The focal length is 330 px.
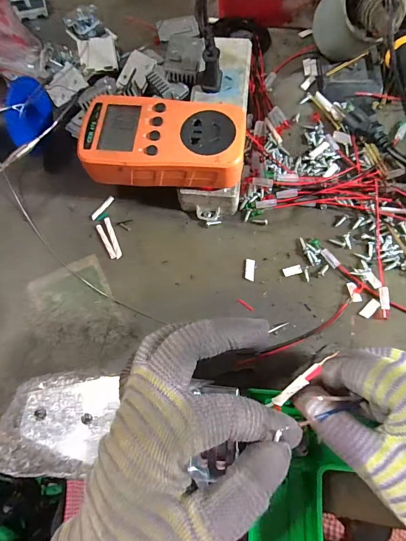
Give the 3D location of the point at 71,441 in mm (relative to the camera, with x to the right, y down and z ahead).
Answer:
(-89, 116, 226)

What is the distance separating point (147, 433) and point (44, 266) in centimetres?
19.8

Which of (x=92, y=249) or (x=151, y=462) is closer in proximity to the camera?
(x=151, y=462)

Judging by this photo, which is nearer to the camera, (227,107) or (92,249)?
(227,107)

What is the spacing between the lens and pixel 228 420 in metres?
0.161

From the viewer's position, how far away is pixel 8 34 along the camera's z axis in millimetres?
337

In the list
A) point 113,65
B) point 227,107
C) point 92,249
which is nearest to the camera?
point 227,107

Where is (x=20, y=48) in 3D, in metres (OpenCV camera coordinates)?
(-0.182, -0.221, 0.333)

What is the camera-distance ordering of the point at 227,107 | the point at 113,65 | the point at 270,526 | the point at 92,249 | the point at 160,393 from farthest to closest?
the point at 113,65
the point at 92,249
the point at 227,107
the point at 270,526
the point at 160,393

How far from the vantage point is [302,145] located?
1.085ft

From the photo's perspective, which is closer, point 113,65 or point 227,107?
point 227,107

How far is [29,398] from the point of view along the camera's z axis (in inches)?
9.43

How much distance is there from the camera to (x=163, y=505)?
147 millimetres

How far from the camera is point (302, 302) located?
0.281m

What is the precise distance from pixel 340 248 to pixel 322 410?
0.498ft

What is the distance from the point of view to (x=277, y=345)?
267 mm

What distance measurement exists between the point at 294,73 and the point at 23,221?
0.317 metres

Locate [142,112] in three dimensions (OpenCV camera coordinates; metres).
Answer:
(-0.048, -0.125, 0.265)

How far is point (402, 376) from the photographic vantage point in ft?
0.570

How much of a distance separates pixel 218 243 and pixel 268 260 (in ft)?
0.151

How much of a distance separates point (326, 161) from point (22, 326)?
0.312 m

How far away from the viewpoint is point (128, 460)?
5.89 inches

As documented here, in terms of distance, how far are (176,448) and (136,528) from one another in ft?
0.115
